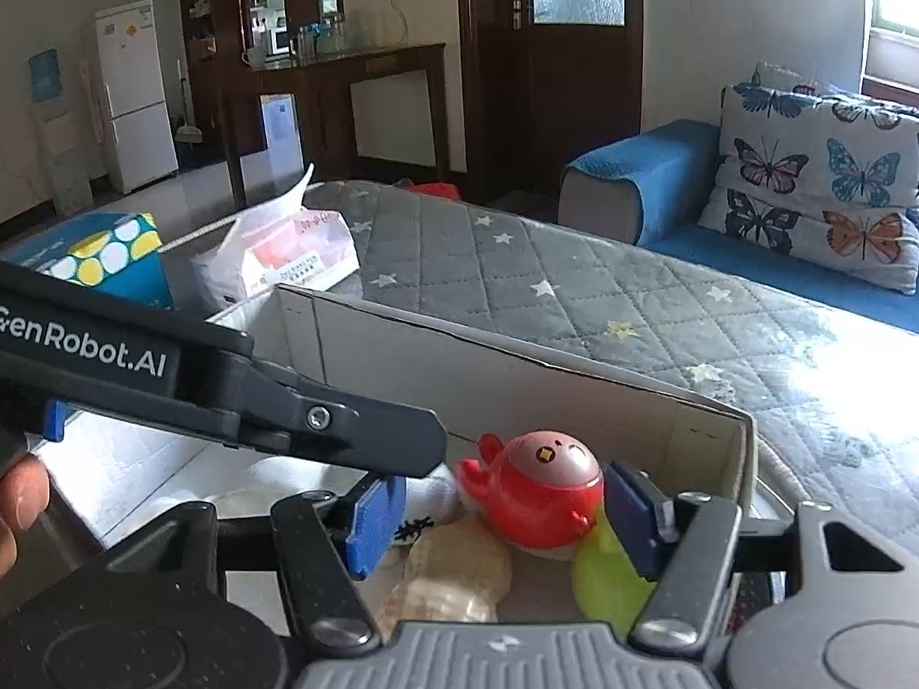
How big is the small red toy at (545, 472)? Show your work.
True size ≈ 4.8 cm
Opposite edges: (493, 526), (577, 441)
Size in pixels = sqrt((577 - 493)^2 + (526 - 441)^2) = 120 px
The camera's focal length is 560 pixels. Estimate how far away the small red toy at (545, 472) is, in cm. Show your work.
Distance from the camera = focal length * true size / size in pixels = 560 * 4.8 / 120 = 22.4 cm
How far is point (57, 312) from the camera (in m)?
0.07
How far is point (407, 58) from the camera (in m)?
2.18
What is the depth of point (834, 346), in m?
0.37
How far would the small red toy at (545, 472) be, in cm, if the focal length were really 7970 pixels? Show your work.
Distance from the camera = focal length * true size / size in pixels = 7970 * 4.8 / 120 = 318.8 cm
